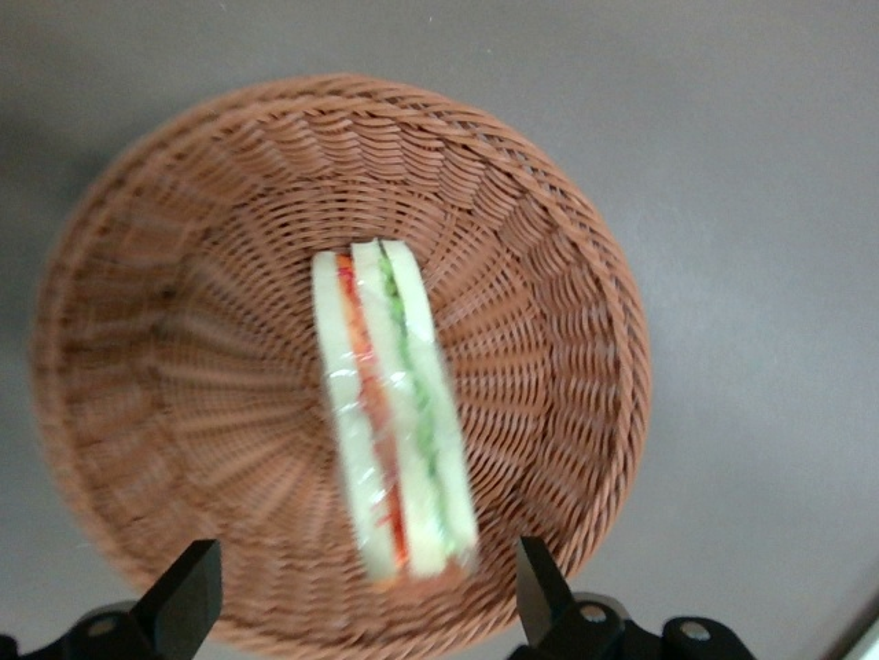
the sandwich measured width:
5.0 cm
object length the sandwich:
14.5 cm
the basket depth:
28.3 cm
camera depth of the sandwich:
21.1 cm
